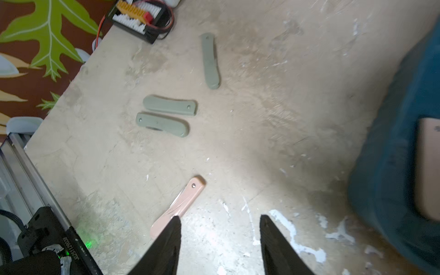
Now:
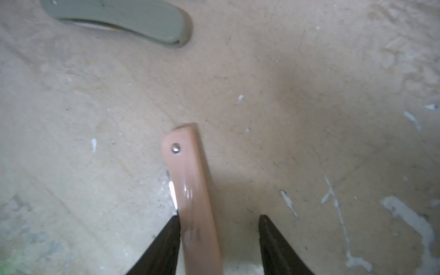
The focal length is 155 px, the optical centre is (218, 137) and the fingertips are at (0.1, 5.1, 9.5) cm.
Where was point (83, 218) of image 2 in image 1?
[139, 211]
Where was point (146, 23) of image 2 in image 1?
[171, 129]
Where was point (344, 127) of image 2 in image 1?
[252, 174]
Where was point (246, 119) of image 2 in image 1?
[209, 168]
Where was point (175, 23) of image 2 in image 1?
[182, 130]
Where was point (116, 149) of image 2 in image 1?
[156, 180]
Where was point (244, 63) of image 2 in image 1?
[210, 143]
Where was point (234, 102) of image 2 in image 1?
[205, 161]
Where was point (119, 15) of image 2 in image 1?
[163, 126]
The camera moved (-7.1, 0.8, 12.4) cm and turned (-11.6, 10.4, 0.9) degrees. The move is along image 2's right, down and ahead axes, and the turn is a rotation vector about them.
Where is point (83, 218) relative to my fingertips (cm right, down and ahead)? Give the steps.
In image 1: (139, 211)
Lens distortion: small, but non-square pixels can throw off triangulation
Depth ~ 10.6 cm
Right of the camera ~ -9.3 cm
Down from the camera ~ 5.2 cm
Offset = (right, down, depth) - fingertips = (-9.3, 5.2, 10.6) - (0.1, 5.1, 9.5) = (-9.4, 0.1, 1.1) cm
Would the fingertips close on that exact spot? no
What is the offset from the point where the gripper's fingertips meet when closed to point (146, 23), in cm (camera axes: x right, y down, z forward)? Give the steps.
In image 1: (171, 129)
Lens distortion: small, but non-square pixels can throw off triangulation
Depth ~ 9.5 cm
Right of the camera ~ -4.5 cm
Down from the camera ~ -6.5 cm
Offset = (right, down, depth) - fingertips = (-4.5, -6.5, 9.5) - (0.1, 5.1, 9.5) = (-4.6, -11.6, 0.0) cm
Would the fingertips close on that exact spot? no
